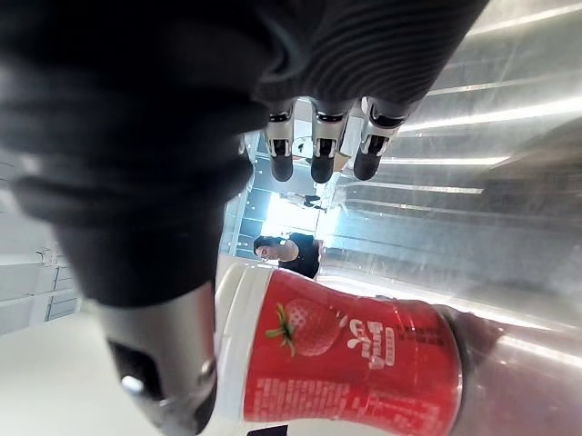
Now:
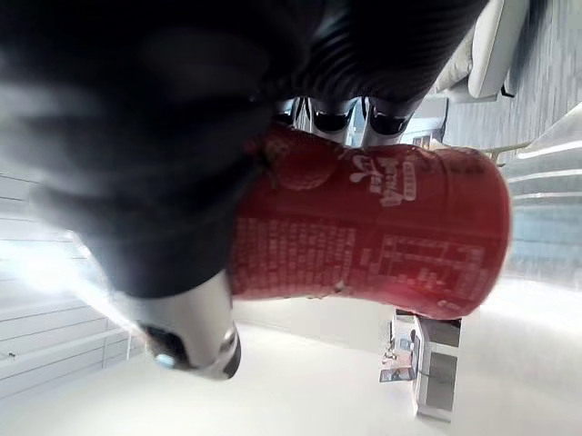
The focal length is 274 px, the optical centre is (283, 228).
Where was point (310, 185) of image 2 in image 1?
moved
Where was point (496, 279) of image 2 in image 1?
moved
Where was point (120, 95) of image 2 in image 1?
on the gripper
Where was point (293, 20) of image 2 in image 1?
on the gripper
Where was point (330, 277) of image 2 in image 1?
moved
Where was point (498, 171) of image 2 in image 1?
moved
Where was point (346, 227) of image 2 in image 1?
moved
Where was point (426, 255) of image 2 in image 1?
moved
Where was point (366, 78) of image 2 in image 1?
on the gripper
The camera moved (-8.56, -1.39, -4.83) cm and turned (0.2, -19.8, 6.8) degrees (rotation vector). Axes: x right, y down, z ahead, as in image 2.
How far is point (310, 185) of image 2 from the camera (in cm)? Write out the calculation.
In image 1: it moved, so can't triangulate
Depth ≈ 8.0 cm
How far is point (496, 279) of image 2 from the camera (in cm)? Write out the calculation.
In image 1: it moved, so can't triangulate
Depth ≈ 8.3 cm
